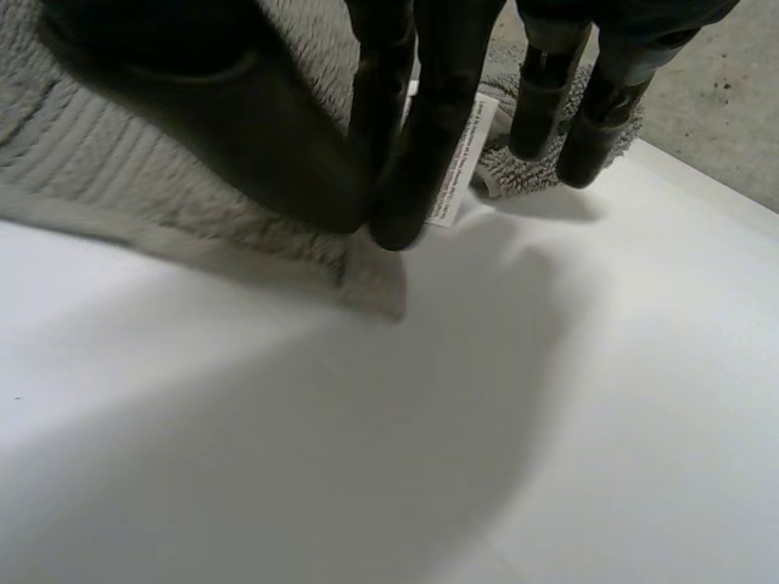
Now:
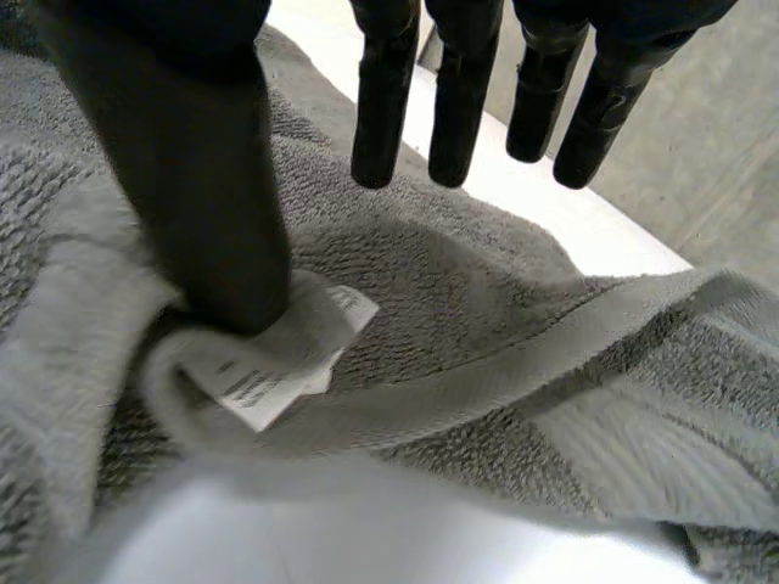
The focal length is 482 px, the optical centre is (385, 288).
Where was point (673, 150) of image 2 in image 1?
out of view
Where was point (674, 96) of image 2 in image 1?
out of view
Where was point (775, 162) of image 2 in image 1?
out of view
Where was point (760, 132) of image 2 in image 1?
out of view
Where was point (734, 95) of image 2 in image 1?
out of view
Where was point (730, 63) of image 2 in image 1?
out of view
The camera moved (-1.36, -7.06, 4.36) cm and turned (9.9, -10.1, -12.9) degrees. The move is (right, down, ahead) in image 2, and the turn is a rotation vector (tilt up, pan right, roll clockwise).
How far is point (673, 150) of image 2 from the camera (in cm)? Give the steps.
Match in image 1: out of view, so can't triangulate
Estimated depth ≈ 54.4 cm
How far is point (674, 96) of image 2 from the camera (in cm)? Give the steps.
Match in image 1: out of view, so can't triangulate
Estimated depth ≈ 54.4 cm
